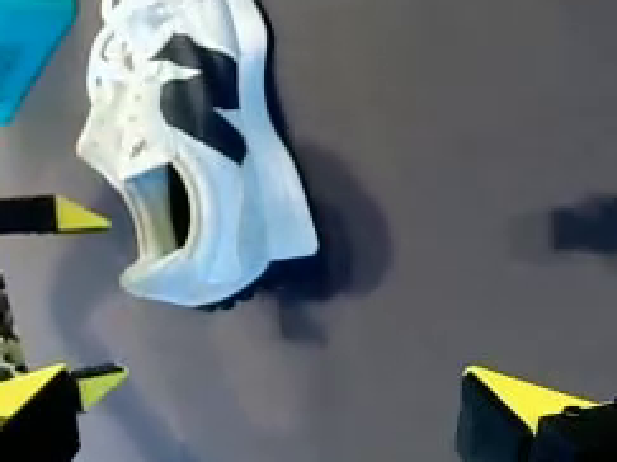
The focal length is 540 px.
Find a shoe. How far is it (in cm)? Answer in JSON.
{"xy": [179, 135], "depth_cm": 32.2}
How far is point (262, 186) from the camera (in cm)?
35.0
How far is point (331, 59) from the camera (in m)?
0.336
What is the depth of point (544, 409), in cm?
8.2
